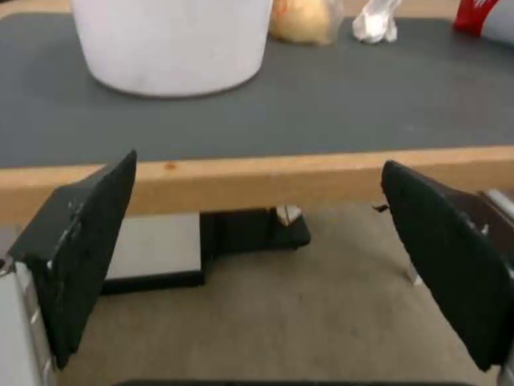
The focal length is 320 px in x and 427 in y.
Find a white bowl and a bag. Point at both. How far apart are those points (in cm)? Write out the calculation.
White bowl: at (171, 10), depth ≈ 25.3 cm
Bag: at (505, 2), depth ≈ 45.5 cm
Gap across the image ≈ 44.7 cm
Depth gap = 45.5 - 25.3 = 20.2 cm
Straight-line distance = √(gap across the image² + depth gap²) = √(44.7² + 20.2²) = 49.1 cm
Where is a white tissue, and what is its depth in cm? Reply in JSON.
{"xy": [375, 26], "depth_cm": 44.7}
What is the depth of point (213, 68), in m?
0.291
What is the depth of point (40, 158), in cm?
22.3
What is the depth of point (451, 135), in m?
0.269
